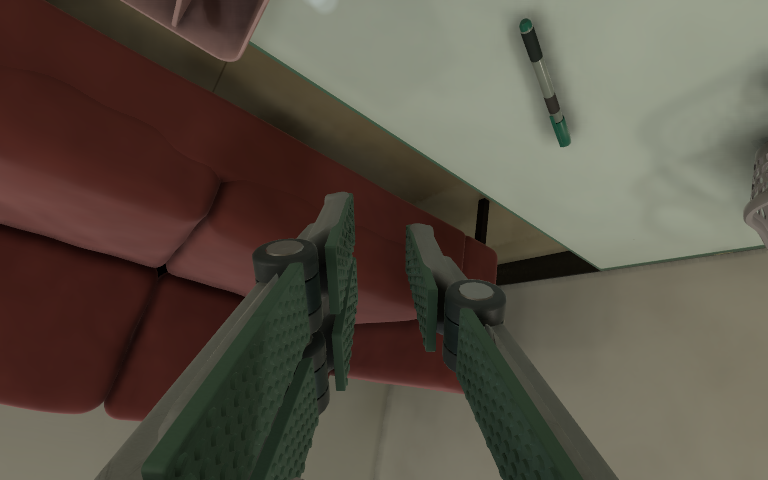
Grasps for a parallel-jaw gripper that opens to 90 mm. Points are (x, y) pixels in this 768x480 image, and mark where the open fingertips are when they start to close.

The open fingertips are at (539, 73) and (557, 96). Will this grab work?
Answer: No

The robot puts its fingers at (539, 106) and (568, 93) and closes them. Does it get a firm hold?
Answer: Yes

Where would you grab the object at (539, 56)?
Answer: [[529, 90], [568, 79]]

